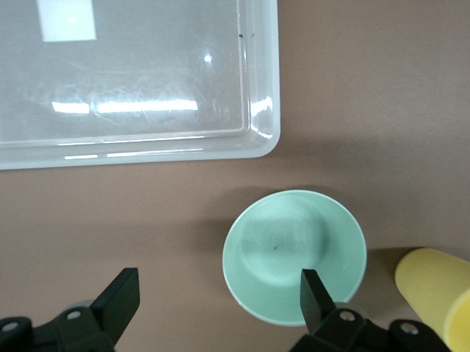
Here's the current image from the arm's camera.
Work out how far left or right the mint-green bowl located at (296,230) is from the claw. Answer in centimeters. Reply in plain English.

Compared with the fingertips, the mint-green bowl located at (296,230) sits off to the side by 6.7 centimeters right.

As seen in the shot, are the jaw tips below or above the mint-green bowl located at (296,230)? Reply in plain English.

In the shot, the jaw tips are below the mint-green bowl located at (296,230).

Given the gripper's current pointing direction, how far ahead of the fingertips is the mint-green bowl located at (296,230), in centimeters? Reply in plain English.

The mint-green bowl located at (296,230) lies ahead of the gripper tips, along the gripper axis, by 11.2 centimeters.

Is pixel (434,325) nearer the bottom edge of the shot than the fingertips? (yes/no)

Yes.

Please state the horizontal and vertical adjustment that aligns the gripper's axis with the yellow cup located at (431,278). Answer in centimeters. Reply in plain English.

In gripper coordinates, pointing the fingers straight at the yellow cup located at (431,278) calls for a shift of 17.3 centimeters right and 2.7 centimeters down.

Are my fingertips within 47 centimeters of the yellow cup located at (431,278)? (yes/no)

yes

